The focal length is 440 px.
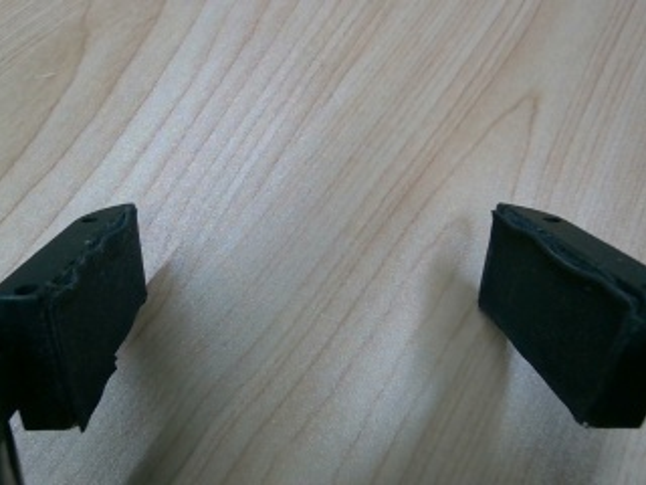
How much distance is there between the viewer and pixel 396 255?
10.9cm

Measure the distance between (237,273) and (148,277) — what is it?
21 mm

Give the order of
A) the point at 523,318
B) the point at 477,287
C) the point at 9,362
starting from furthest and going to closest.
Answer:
the point at 477,287
the point at 523,318
the point at 9,362

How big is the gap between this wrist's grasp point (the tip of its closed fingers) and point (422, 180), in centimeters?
3.3

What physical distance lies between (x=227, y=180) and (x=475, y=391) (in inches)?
3.04

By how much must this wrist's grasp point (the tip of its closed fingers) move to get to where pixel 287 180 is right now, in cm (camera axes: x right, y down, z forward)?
(-0.9, -1.8, 0.3)

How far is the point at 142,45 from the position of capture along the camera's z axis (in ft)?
0.429

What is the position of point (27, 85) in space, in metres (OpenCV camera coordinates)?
(-0.087, -0.046, 0.121)

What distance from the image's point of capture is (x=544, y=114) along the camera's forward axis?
13.2 cm

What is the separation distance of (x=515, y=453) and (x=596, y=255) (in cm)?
4.6

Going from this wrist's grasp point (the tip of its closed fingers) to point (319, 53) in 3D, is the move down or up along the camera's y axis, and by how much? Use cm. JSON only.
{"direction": "up", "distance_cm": 6.0}

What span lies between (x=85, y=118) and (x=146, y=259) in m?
0.049

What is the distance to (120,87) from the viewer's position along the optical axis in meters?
0.123

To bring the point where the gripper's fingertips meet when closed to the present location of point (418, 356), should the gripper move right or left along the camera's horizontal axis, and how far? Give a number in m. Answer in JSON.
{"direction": "right", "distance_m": 0.022}

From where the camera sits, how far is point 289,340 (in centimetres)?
9.8

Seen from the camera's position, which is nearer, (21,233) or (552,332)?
(552,332)

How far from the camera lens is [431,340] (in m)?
0.101

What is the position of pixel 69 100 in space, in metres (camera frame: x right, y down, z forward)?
(-0.073, -0.041, 0.120)

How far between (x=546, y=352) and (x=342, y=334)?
0.040 meters

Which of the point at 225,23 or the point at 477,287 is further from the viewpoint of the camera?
the point at 225,23

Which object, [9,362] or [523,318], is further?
[523,318]

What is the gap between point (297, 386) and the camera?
9.4cm

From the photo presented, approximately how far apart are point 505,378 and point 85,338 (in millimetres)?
86

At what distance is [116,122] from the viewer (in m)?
0.118

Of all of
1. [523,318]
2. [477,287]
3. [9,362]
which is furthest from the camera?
[477,287]

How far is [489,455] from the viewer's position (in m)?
0.093

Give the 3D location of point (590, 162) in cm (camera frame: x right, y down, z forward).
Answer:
(7.2, -2.2, 12.6)
